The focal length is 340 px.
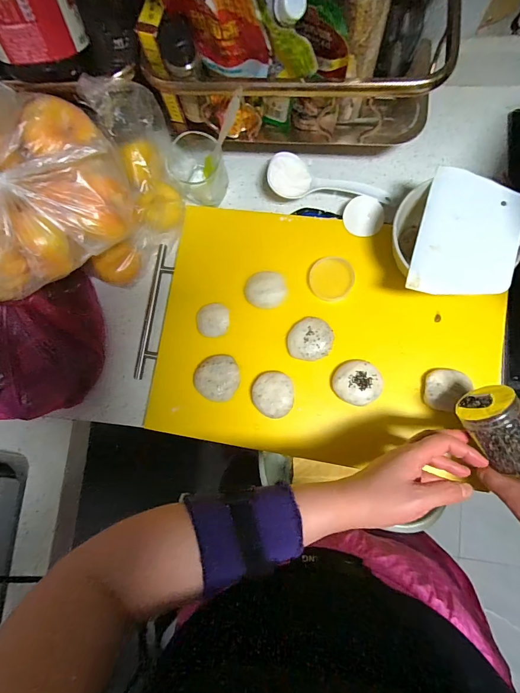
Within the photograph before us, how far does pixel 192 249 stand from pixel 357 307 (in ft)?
0.794

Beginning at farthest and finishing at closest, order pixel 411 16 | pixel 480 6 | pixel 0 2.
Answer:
pixel 480 6 → pixel 411 16 → pixel 0 2

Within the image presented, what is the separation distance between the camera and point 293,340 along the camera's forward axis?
444mm

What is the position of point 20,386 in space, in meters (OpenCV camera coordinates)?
(-0.321, 0.054, 0.457)

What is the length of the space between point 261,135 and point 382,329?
1.025 ft

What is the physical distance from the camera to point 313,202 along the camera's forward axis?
1.623 ft

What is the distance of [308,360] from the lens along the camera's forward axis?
1.450ft

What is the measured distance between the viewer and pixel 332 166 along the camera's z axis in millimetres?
499

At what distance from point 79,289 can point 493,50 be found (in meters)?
0.651

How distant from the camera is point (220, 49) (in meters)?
0.368

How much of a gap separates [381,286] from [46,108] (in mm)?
427

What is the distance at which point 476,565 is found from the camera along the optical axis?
3.705 feet

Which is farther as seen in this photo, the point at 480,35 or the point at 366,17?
the point at 480,35

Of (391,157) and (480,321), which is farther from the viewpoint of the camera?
(391,157)

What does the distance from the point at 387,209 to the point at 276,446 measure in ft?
1.159

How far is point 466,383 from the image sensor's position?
414mm

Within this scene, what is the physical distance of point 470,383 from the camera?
1.370 feet

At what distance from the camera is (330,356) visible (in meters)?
0.448

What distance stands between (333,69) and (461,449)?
40.9 cm

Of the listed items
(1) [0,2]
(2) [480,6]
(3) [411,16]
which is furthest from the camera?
(2) [480,6]

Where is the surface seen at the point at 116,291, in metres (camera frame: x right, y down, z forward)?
(-0.212, -0.082, 0.506)

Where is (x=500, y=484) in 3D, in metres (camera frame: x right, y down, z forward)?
(0.242, 0.140, 0.344)
